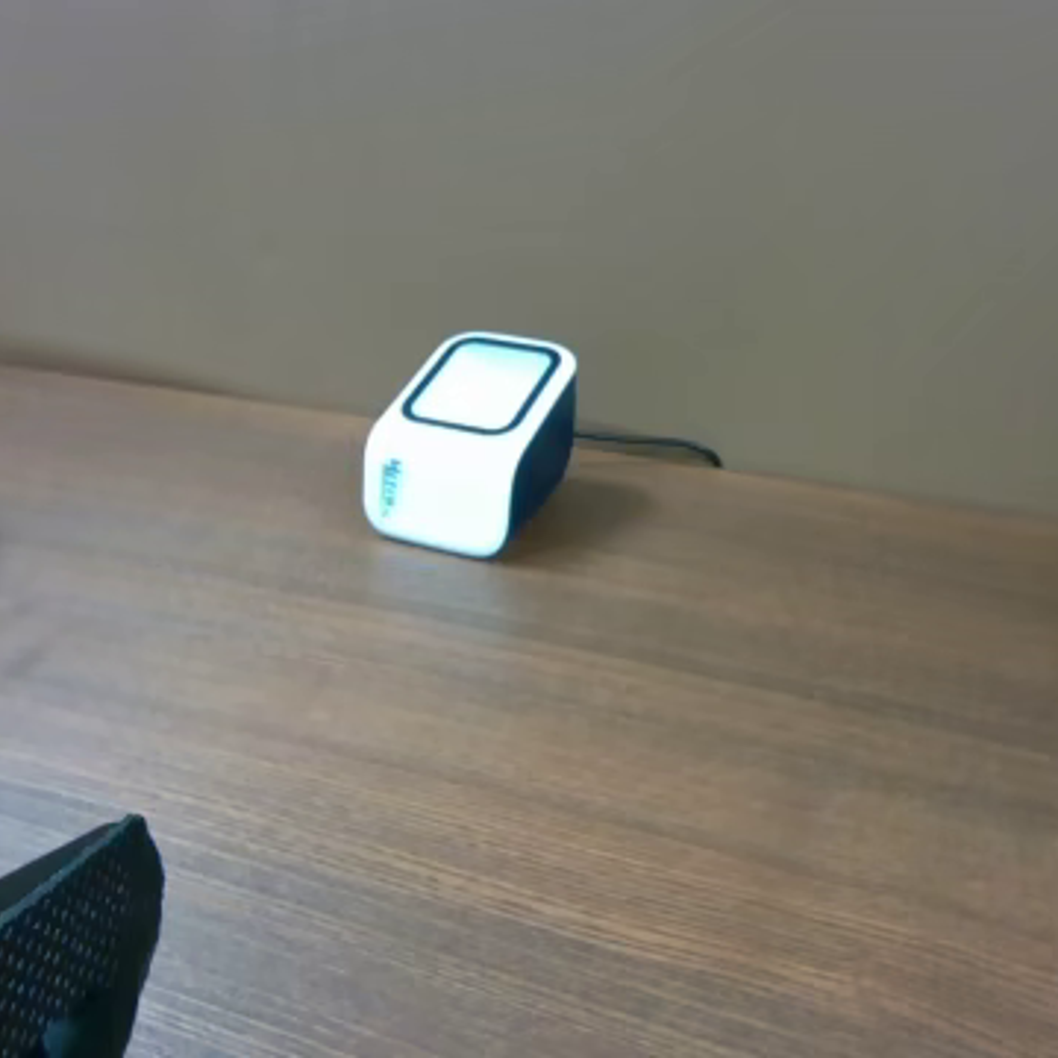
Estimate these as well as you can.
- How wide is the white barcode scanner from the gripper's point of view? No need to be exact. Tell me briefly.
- 11 centimeters or so.
